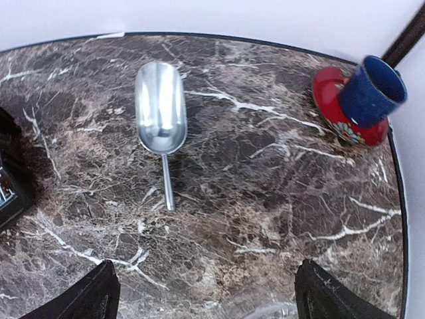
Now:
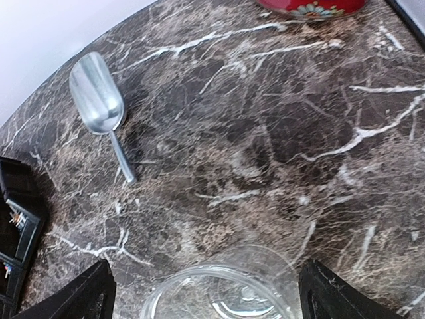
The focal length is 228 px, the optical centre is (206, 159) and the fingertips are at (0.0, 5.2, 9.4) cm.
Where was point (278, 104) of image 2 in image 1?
[304, 193]
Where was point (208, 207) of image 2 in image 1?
[234, 252]
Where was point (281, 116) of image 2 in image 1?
[304, 202]
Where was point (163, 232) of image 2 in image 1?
[188, 263]
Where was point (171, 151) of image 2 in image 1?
[214, 196]
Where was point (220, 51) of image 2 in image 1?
[274, 128]
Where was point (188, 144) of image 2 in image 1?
[231, 197]
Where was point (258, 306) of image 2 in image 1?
out of view
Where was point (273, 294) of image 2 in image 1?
out of view
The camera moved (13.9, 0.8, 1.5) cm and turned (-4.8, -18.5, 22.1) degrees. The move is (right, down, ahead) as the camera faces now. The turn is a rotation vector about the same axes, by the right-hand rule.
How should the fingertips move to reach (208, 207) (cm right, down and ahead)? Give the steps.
Match in image 1: (234, 252)
Lens distortion: small
Without the rotation = (234, 252) rotated by (4.8, 18.5, -22.1) degrees = (345, 207)
Parallax in x = 345 − 208 = 137 px
Pixels from centre = 345 − 206 = 139 px
Depth = (focal length × move right − pixels from centre × move ahead) / parallax = (228 × 13.9 − 139 × 1.5) / 137 = (3169.2 − 208.5) / 137 = 2960.7 / 137 = 21.6 cm
Right of the camera = (x − centre x) × depth / focal length = (208 − 206) × 21.6 / 228 = 0.2 cm
Down from the camera = (y − centre y) × depth / focal length = (207 − 159) × 21.6 / 228 = 4.5 cm
Offset = (right, down, depth) − fingertips = (0.2, 4.5, 21.6) − (0.0, 5.2, 9.4) = (0.2, -0.7, 12.2) cm
If I closed now, would that point be between the fingertips? no
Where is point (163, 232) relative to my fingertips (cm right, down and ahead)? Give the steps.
Match in image 1: (188, 263)
Lens distortion: small
Without the rotation = (188, 263) rotated by (4.8, 18.5, -22.1) degrees = (299, 231)
Parallax in x = 299 − 163 = 136 px
Pixels from centre = 299 − 206 = 93 px
Depth = (focal length × move right − pixels from centre × move ahead) / parallax = (228 × 13.9 − 93 × 1.5) / 136 = (3169.2 − 139.5) / 136 = 3029.7 / 136 = 22.3 cm
Right of the camera ≈ -4.4 cm
Down from the camera ≈ 7.5 cm
Offset = (right, down, depth) − fingertips = (-4.4, 7.5, 22.3) − (0.0, 5.2, 9.4) = (-4.4, 2.3, 12.9) cm
If I closed now, would that point be between the fingertips? no
